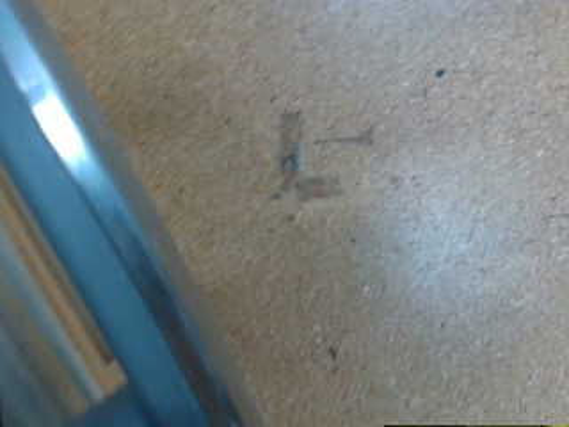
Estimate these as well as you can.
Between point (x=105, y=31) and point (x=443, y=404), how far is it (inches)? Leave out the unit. 10.2
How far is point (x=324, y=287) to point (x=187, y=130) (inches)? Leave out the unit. 4.2
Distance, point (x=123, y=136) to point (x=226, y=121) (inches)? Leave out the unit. 2.1
